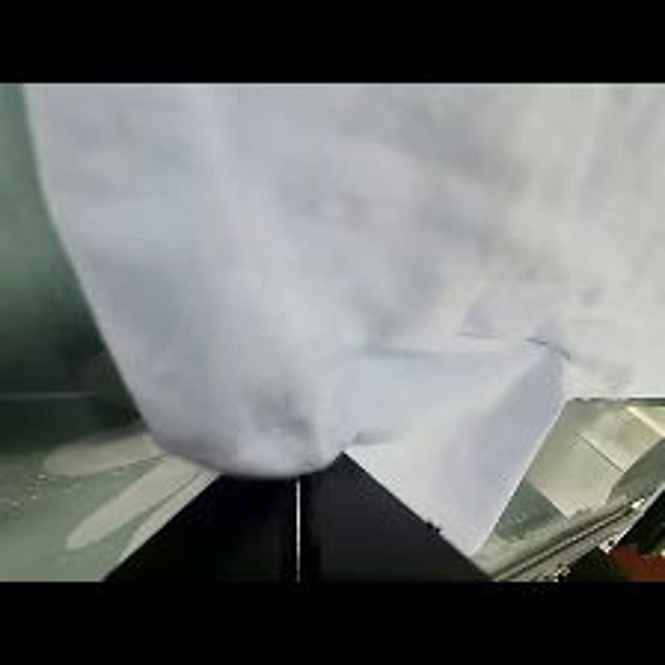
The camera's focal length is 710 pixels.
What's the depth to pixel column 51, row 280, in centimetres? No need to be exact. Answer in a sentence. The distance between the lens and pixel column 51, row 280 is 11cm.
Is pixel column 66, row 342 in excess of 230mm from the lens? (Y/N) N
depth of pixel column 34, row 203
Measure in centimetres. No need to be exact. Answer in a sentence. The range from the camera to pixel column 34, row 203 is 10cm.
